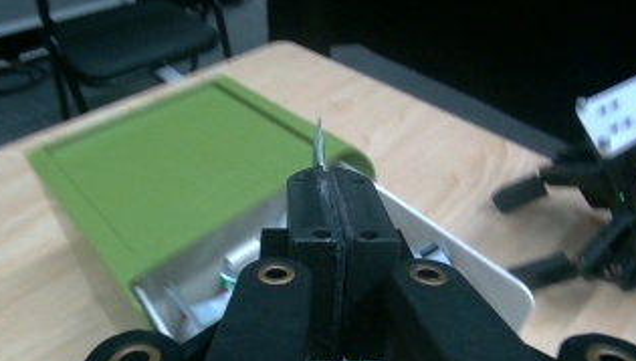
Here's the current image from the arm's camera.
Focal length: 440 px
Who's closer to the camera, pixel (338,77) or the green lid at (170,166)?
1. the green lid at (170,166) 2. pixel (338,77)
1.

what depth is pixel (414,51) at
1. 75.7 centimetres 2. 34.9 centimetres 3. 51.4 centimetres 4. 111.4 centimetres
4.

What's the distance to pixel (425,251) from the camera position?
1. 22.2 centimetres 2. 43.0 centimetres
1.

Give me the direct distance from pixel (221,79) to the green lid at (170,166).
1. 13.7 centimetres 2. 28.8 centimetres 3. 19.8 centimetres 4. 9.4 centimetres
4.

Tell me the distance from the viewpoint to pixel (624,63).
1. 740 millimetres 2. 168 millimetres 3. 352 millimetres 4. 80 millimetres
1.

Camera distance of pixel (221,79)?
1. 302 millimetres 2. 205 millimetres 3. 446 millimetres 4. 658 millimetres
1.

